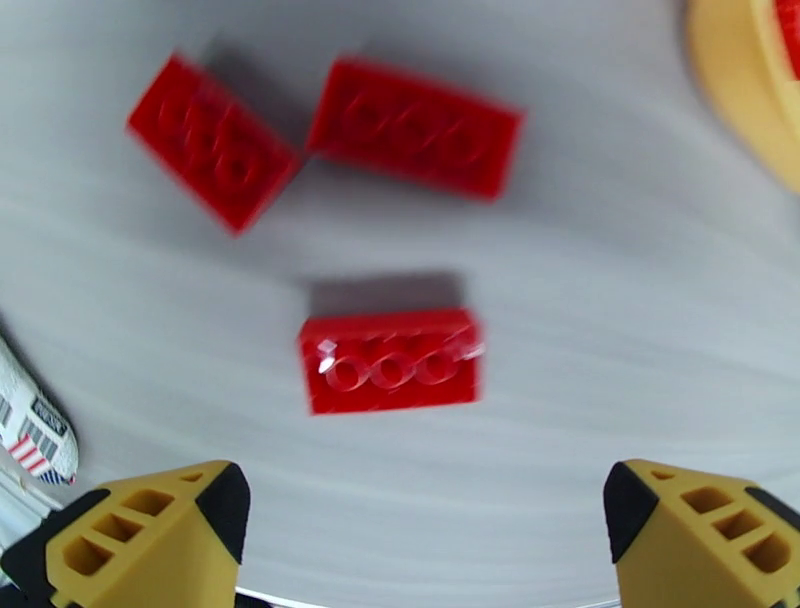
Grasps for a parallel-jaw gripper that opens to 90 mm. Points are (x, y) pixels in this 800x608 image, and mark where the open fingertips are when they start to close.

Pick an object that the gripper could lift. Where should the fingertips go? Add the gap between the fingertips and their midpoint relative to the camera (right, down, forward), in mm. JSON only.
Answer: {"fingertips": [[173, 198], [267, 83]], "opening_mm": 55, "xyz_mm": [-71, -56, 131]}

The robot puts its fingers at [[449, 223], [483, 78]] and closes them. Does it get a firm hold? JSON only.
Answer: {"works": true}

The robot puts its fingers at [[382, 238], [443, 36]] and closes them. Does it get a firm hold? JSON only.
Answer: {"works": true}

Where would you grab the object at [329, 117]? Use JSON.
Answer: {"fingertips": [[391, 205], [434, 63]]}

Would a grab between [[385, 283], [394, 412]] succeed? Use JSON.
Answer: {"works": true}

